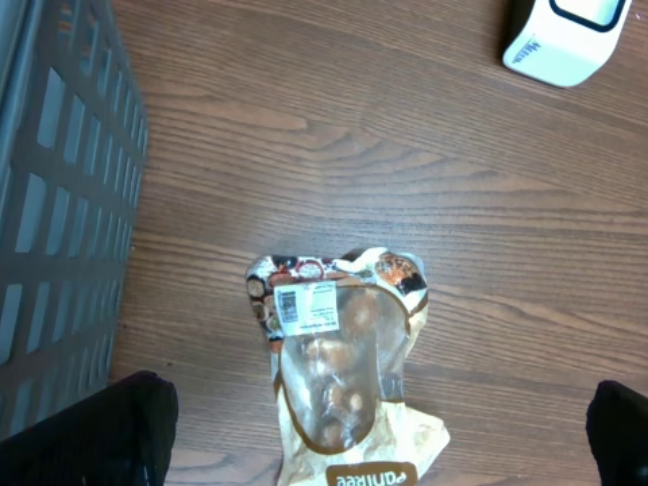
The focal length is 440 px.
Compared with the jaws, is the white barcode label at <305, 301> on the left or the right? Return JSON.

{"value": "left"}

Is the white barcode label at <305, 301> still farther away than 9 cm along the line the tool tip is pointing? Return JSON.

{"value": true}

